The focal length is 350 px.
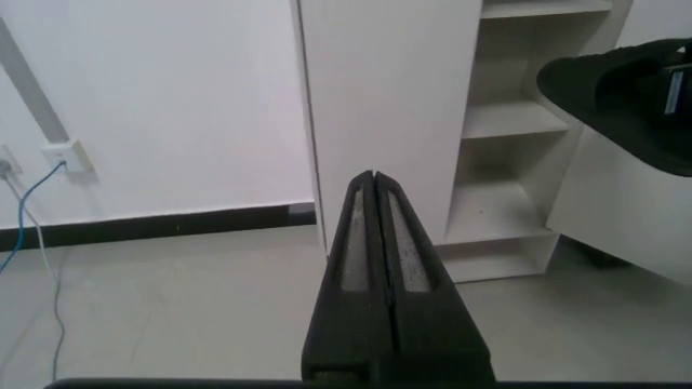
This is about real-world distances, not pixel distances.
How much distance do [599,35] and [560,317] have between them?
1.525 ft

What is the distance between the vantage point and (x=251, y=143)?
69.4 cm

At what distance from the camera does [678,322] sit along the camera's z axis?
60.9cm

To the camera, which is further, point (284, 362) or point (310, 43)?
point (284, 362)

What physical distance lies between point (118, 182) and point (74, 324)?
28.1 centimetres

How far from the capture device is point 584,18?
0.49 m

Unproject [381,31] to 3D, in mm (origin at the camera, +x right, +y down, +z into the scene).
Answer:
(43, -188, 396)

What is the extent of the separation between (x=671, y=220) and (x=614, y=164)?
0.10 meters

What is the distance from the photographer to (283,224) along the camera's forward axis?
799mm

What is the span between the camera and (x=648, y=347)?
1.898ft

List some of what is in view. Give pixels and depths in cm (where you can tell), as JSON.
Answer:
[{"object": "cabinet", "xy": [390, 108], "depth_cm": 45.1}, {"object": "black slippers", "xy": [626, 92]}]

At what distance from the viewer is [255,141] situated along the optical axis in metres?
0.69

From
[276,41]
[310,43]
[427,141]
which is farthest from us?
[276,41]

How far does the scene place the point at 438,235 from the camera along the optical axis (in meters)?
0.59

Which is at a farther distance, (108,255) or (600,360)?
(108,255)

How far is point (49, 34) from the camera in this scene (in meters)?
0.57

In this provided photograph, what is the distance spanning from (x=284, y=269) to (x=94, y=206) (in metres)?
0.43

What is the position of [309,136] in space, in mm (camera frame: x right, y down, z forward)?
(-43, -80, 459)
